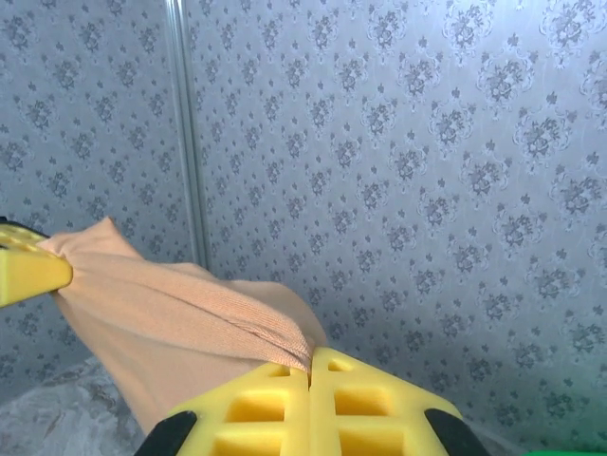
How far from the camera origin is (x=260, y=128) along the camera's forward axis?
763 mm

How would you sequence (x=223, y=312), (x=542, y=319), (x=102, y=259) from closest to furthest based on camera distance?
(x=223, y=312), (x=102, y=259), (x=542, y=319)

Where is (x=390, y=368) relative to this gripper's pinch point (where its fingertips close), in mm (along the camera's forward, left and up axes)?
(653, -172, -246)

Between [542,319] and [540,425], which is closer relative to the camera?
[542,319]

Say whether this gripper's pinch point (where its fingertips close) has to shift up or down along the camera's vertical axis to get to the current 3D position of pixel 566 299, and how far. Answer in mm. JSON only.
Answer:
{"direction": "down", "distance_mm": 63}

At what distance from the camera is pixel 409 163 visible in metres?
0.589

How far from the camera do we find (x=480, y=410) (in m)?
0.648

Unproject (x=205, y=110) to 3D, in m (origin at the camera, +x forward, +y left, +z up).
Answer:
(0.850, 0.229, 0.271)

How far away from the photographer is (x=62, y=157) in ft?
2.282

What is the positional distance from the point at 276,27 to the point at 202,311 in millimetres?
661

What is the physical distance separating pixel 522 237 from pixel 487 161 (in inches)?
4.65

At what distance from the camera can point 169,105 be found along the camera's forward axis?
0.844 m

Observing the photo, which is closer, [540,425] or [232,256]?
[540,425]

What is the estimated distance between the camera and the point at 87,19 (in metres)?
0.672

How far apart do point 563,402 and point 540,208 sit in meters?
0.305

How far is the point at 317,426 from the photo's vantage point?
0.059m

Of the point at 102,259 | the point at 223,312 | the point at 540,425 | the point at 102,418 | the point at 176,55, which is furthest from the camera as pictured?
the point at 176,55

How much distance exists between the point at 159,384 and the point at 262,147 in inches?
26.12

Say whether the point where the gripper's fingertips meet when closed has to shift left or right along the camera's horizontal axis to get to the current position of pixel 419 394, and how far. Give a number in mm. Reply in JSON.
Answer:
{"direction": "right", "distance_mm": 20}

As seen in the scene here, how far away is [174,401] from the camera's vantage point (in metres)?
0.148

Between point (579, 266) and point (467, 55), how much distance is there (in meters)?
0.318

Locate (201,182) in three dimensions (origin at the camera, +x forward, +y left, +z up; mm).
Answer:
(937, 261, 115)

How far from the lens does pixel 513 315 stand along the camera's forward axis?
0.561 metres

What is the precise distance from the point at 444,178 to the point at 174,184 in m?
0.637

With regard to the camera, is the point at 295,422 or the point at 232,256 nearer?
the point at 295,422

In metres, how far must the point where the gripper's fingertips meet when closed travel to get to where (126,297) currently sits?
0.115

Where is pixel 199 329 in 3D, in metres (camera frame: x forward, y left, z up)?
(0.123, 0.035, -0.033)
